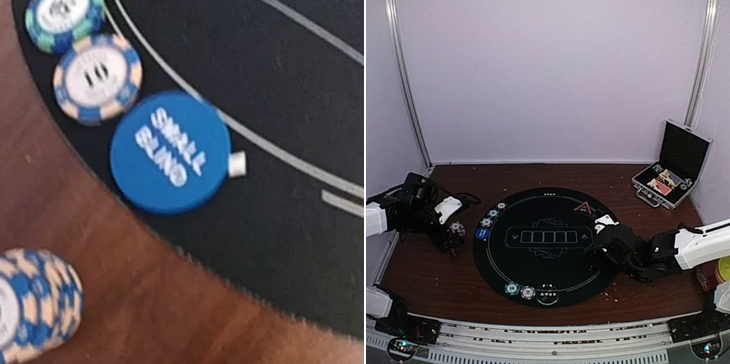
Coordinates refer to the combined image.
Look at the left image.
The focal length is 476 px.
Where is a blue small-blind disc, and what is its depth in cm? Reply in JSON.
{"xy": [173, 154], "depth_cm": 18.3}
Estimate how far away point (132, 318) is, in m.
0.186
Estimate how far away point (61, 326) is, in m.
0.178
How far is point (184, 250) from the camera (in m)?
0.182
